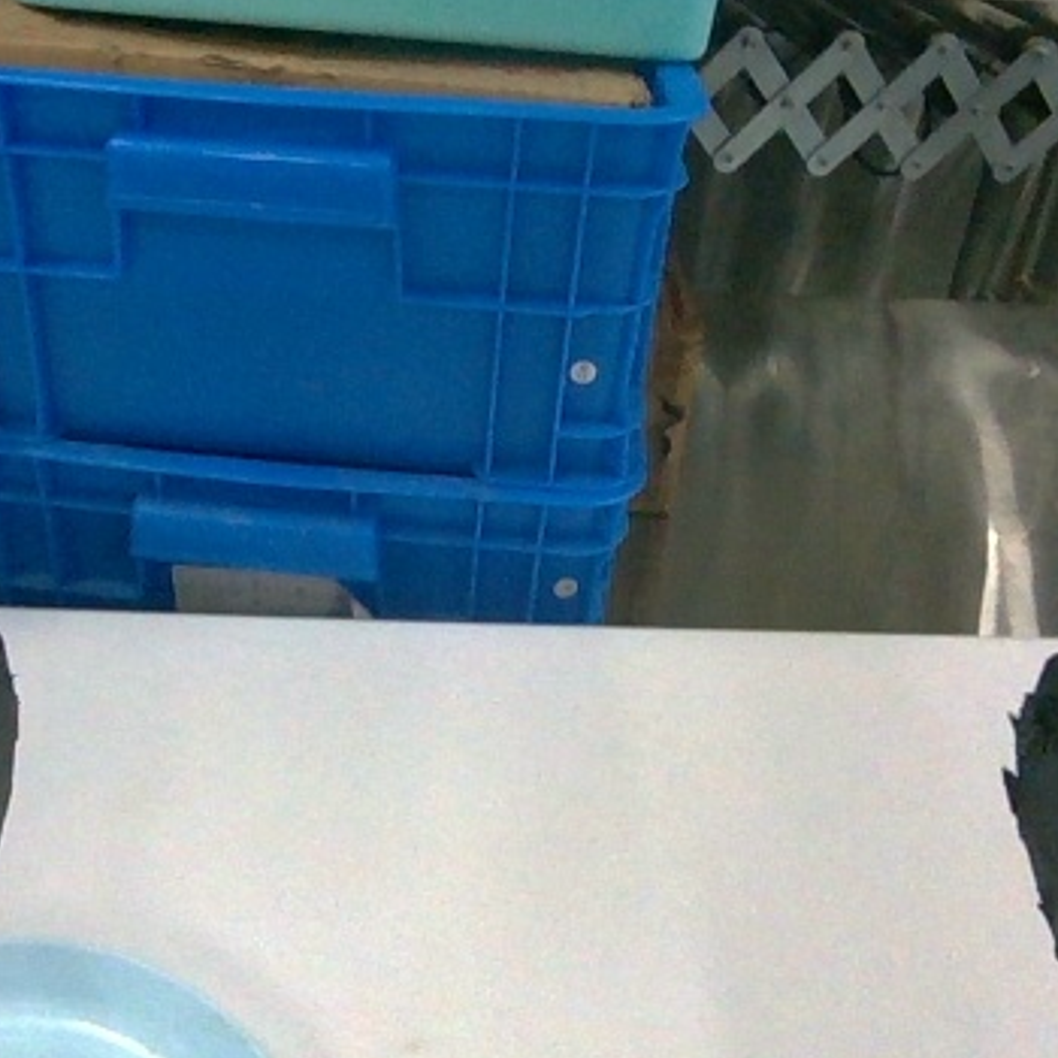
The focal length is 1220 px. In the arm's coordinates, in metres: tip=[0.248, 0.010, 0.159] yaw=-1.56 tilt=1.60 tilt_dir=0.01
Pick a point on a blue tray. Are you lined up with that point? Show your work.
Blue tray: pixel (101, 1038)
Going straight down, the gripper lands: below the picture
Offset right in the picture ≈ -0.089 m
Offset up in the picture ≈ 0.131 m
Picture right, in the arm's axes = (cos(yaw), sin(yaw)) = (cos(-1.56), sin(-1.56)) = (0.011, -1.000)
Picture up, in the arm's axes = (-sin(yaw), cos(yaw)) = (1.000, 0.011)
Move = offset right × picture right + offset up × picture up = -0.089 × (0.011, -1.000) + 0.131 × (1.000, 0.011) = (0.130, 0.090) m
Goal = tip + move = (0.248, 0.010) + (0.130, 0.090) = (0.378, 0.100) m
Length of the move = √(0.130² + 0.090²) = 0.158 m
Lined up (within 0.02 m)? 0.158 ≥ 0.02, so no
